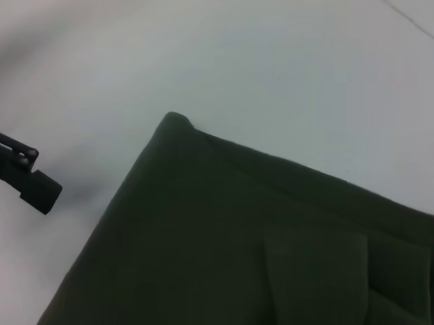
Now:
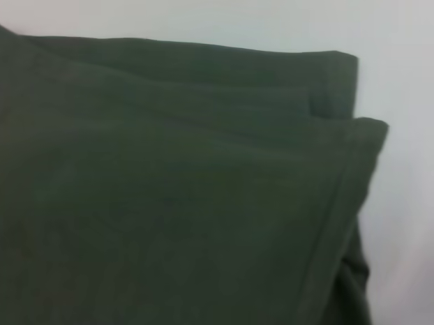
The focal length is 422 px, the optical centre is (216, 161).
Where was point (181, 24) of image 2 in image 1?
[325, 150]
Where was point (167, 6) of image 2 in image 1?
[316, 132]
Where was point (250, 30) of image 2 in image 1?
[380, 170]
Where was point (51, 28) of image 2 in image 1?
[222, 126]
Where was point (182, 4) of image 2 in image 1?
[328, 133]
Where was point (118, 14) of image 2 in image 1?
[276, 128]
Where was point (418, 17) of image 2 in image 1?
out of view
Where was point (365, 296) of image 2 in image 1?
out of view
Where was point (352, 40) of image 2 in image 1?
out of view
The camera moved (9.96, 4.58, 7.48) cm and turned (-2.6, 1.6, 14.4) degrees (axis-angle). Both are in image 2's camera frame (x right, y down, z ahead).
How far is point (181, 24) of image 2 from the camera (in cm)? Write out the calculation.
Match in image 1: (325, 150)
Lens distortion: small
Corrected for the turn = (325, 150) rotated by (2.6, -1.6, -14.4) degrees = (304, 106)
Shift in x = 304 − 181 = 123 px
Pixels from centre = 304 − 216 = 88 px
Depth = (focal length × move right − pixels from centre × move ahead) / shift = (422 × 9.96 − 88 × 7.48) / 123 = (4203.12 − 658.24) / 123 = 3544.88 / 123 = 28.8 cm
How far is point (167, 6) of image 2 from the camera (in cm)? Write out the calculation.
Match in image 1: (316, 132)
Lens distortion: small
Corrected for the turn = (316, 132) rotated by (2.6, -1.6, -14.4) degrees = (292, 91)
Shift in x = 292 − 167 = 125 px
Pixels from centre = 292 − 216 = 76 px
Depth = (focal length × move right − pixels from centre × move ahead) / shift = (422 × 9.96 − 76 × 7.48) / 125 = (4203.12 − 568.48) / 125 = 3634.64 / 125 = 29.1 cm
